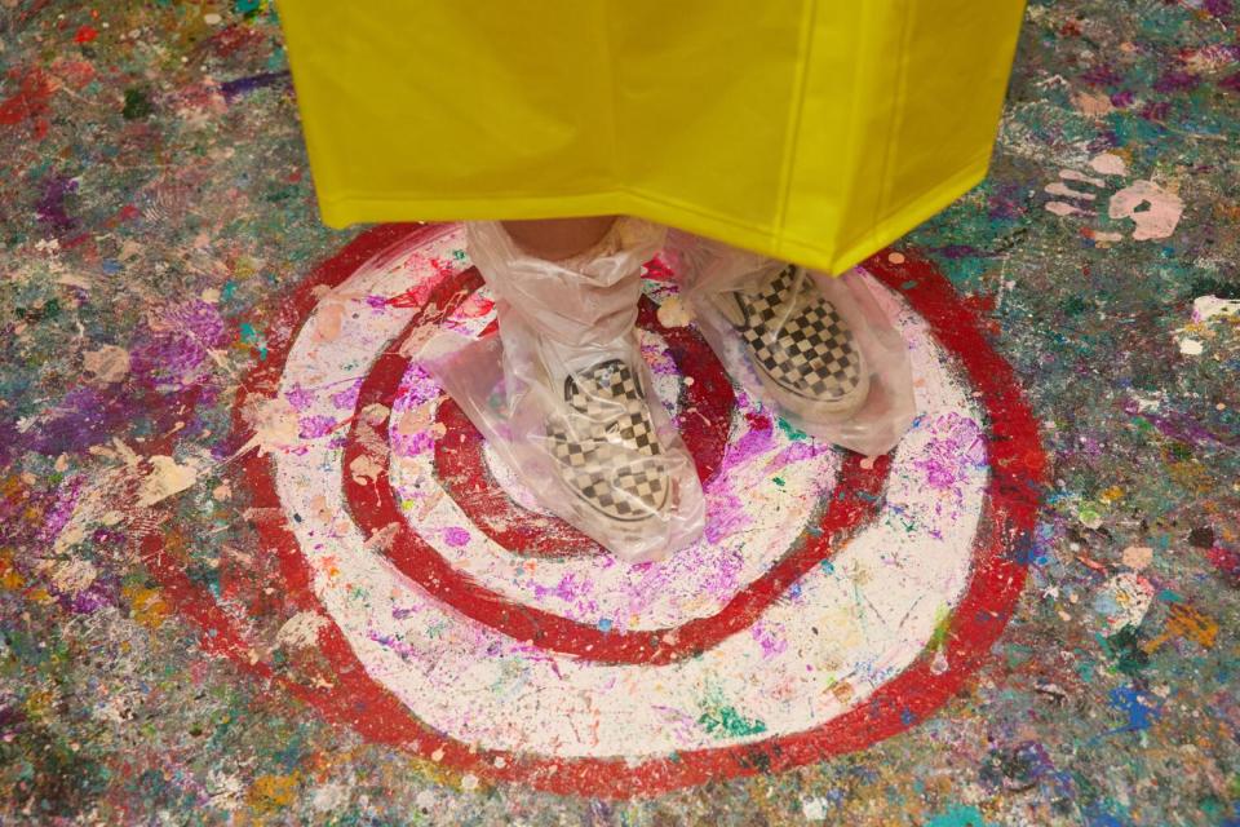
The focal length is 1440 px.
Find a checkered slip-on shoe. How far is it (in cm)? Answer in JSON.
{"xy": [610, 446], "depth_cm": 128.0}
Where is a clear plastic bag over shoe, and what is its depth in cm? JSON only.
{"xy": [576, 390], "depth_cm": 129.7}
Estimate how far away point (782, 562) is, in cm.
125.2
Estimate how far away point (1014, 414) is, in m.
1.331
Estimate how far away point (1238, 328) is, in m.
1.372
